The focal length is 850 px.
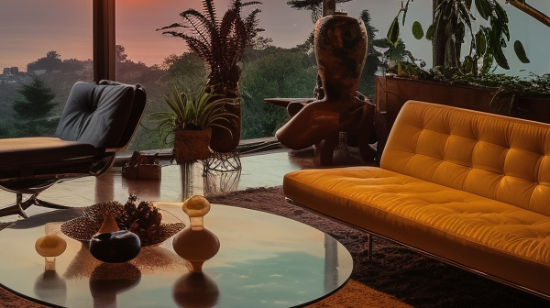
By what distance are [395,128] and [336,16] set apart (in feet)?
6.73

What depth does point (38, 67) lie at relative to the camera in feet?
19.8

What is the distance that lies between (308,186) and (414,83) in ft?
8.76

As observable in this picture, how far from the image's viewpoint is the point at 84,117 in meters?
5.10

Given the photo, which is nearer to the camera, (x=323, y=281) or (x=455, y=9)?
(x=323, y=281)

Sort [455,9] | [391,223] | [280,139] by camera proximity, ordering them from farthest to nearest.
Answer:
[455,9]
[280,139]
[391,223]

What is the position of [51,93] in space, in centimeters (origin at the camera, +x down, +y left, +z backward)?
(-43, 162, -607)

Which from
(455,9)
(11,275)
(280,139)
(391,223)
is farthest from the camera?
(455,9)

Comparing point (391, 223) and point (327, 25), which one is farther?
point (327, 25)

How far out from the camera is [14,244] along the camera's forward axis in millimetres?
3153

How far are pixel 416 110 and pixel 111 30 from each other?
106 inches

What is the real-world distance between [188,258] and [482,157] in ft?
5.51

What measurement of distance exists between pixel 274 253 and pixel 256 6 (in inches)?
165

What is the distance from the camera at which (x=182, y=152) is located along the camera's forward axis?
19.9 ft

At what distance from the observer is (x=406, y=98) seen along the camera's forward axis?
6.66 metres

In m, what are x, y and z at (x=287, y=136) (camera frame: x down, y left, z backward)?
(-0.13, -0.08, -6.23)

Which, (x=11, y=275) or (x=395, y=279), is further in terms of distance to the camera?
(x=395, y=279)

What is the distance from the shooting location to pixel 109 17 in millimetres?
6175

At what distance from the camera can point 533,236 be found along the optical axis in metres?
3.32

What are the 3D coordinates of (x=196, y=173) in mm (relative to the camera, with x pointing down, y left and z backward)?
(141, 577, -6241)

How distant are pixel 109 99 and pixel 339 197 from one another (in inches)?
66.6

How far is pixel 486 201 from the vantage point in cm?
384

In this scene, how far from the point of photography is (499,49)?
722 cm
